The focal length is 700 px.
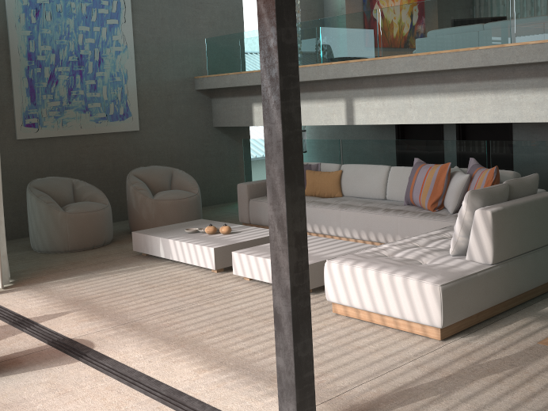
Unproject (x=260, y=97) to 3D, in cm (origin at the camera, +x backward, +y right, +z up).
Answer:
(-976, -19, 153)

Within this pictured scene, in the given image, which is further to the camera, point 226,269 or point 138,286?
point 226,269

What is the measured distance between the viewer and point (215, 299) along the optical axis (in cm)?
561

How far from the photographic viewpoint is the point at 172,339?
4731 mm

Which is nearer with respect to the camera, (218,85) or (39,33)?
(39,33)

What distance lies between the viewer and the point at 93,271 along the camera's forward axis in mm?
6835

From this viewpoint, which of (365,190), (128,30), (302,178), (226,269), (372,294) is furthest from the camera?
(128,30)

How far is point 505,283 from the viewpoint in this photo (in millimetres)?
4748

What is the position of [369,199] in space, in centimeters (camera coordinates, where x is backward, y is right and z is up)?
(-778, 106, 6)

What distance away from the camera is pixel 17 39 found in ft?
28.1

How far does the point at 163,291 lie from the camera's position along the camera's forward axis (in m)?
5.96

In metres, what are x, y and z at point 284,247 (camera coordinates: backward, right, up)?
(-3.11, 0.05, -0.18)

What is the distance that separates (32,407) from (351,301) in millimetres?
2109

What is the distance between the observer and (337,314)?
5.05 meters

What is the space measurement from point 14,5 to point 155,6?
2036mm

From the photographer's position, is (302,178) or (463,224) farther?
(463,224)

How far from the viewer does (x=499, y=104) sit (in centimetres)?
701

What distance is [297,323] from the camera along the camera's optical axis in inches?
125

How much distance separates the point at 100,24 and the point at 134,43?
1.86ft

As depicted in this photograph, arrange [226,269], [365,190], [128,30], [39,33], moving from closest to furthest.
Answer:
[226,269] < [365,190] < [39,33] < [128,30]

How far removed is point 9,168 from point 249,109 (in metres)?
3.31

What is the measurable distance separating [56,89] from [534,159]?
19.3 feet

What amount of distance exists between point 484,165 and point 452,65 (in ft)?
4.55
